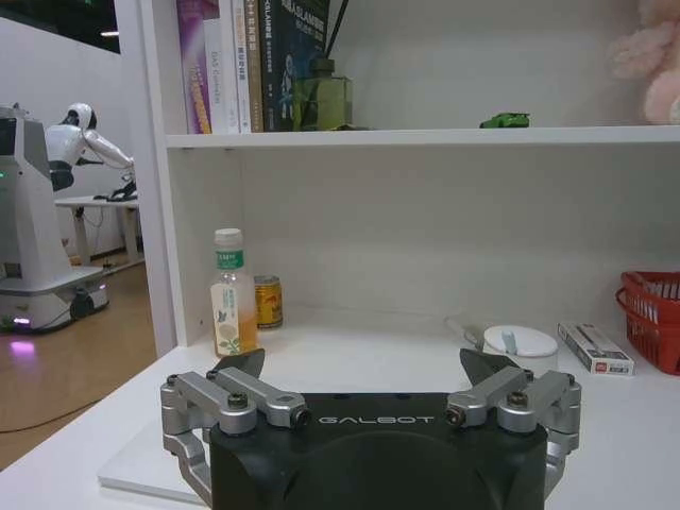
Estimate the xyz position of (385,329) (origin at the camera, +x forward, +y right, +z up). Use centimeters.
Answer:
(77.4, 8.2, -13.0)

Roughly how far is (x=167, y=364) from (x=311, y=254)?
0.35 meters

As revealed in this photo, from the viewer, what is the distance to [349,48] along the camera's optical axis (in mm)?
760

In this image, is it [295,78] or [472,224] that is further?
[472,224]

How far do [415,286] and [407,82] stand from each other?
1.256 ft

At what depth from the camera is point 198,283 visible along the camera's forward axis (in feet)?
2.40

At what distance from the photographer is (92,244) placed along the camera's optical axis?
13.781 ft

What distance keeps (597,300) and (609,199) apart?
0.603 ft

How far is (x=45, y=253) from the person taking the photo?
251.8 centimetres

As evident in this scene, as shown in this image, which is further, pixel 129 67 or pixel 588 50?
pixel 129 67

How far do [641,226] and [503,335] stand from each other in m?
0.44

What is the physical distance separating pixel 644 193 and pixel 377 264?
47.7 cm

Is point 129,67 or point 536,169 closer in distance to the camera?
point 536,169

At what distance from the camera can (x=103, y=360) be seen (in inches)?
87.82

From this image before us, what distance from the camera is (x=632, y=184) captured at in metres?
0.70

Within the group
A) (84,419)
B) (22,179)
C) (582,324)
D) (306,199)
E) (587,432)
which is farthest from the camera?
(22,179)

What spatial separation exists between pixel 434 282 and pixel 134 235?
3874mm

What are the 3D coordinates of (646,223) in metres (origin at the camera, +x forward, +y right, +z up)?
(0.711, 0.525, 0.061)

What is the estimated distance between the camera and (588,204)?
0.73 meters

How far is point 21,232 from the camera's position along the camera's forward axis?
2.42m

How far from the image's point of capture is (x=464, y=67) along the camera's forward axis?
2.374 feet

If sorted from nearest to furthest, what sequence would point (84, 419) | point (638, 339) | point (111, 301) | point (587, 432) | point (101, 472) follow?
point (101, 472), point (587, 432), point (84, 419), point (638, 339), point (111, 301)

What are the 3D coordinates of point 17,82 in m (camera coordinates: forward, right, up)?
(3.387, -2.626, 1.439)
